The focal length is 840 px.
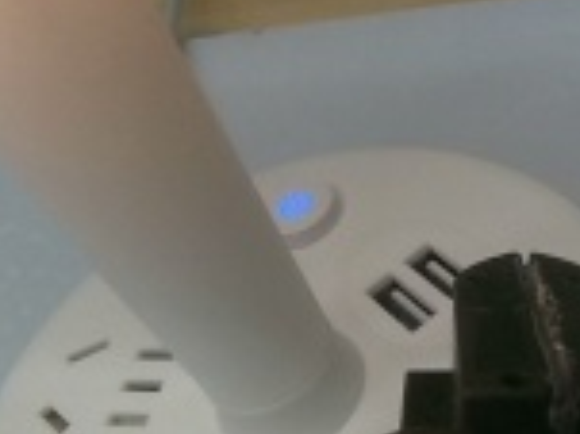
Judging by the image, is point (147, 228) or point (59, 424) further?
point (59, 424)

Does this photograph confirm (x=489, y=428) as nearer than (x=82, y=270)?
Yes

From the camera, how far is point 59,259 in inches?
8.99

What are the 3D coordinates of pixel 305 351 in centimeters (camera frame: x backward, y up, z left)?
(-11.8, -1.9, -0.3)

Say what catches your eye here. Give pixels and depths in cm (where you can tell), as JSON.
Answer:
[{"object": "pale stem", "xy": [71, 71], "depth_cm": 8.2}, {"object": "small blue-lit button", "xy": [293, 209]}]

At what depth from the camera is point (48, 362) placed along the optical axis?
0.158 m

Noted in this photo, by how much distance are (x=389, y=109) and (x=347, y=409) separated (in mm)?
116

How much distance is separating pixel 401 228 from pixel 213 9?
203 millimetres

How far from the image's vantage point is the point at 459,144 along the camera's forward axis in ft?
0.674

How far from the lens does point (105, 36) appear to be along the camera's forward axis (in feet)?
0.271

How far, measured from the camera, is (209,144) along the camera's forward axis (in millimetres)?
96

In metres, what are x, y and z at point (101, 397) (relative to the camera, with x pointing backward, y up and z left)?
(-0.148, -0.031, 0.031)

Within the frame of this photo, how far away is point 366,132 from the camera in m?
0.221

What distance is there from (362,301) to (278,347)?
0.096 ft

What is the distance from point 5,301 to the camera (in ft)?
0.734

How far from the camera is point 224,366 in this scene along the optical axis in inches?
4.51

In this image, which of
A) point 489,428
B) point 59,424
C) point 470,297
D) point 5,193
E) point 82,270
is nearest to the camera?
point 489,428
